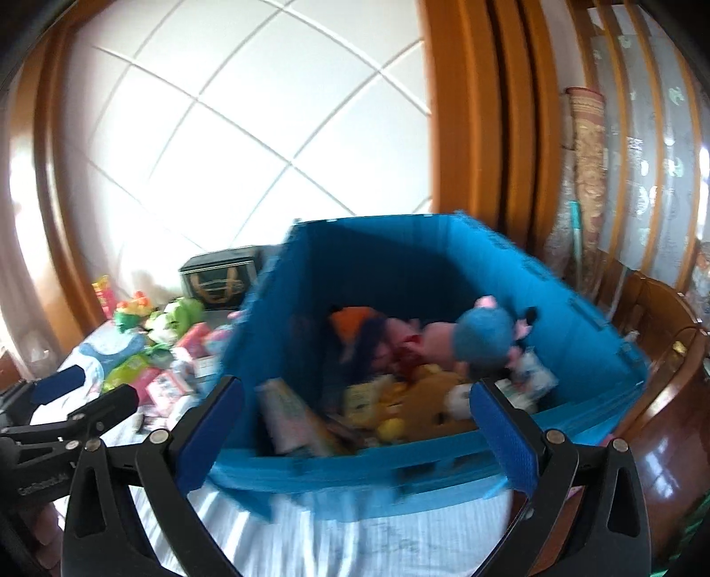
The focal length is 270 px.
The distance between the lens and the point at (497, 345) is 0.34 m.
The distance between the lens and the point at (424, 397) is 0.31 m.
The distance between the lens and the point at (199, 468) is 0.06 m.
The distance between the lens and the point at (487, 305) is 0.36 m.
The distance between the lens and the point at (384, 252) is 0.65 m.
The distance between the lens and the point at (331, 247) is 0.64 m.
